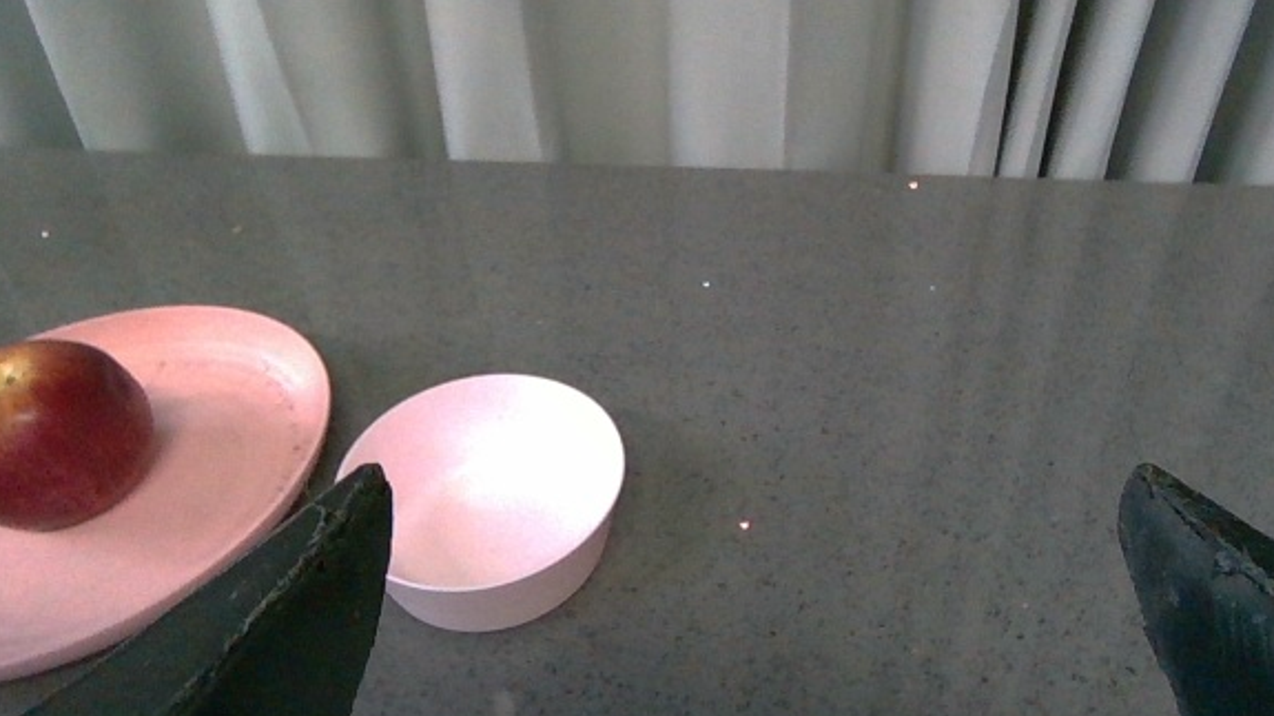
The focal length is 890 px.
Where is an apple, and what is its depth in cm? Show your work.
Location: (65, 426)
Edge pixels: (64, 340), (64, 526)
Size in the image = 526 − 340 = 186 px
True size ≈ 8.3 cm
Depth = focal length × true size / size in the image = 890 × 8.3 / 186 = 39.7 cm
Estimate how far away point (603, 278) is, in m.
0.576
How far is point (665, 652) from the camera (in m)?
0.348
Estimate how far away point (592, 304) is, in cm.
55.2
